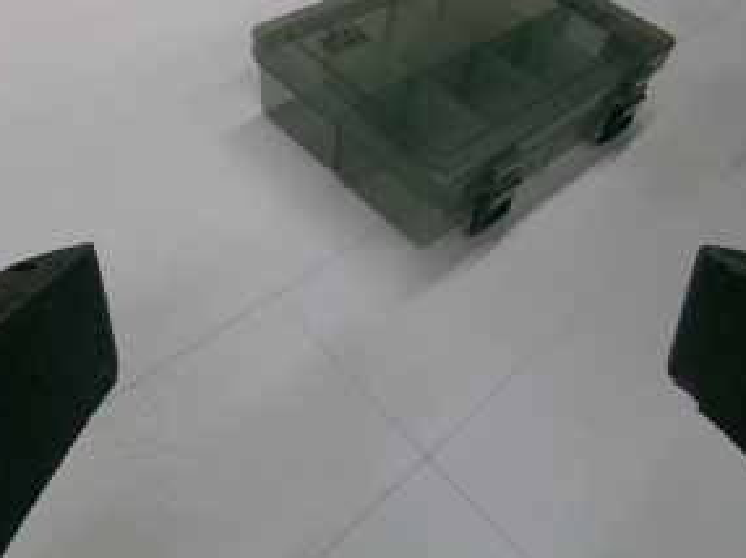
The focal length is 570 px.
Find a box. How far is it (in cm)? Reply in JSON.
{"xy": [436, 95], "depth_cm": 26.8}
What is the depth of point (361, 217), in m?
0.276
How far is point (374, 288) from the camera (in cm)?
25.2
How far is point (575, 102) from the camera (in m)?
0.272
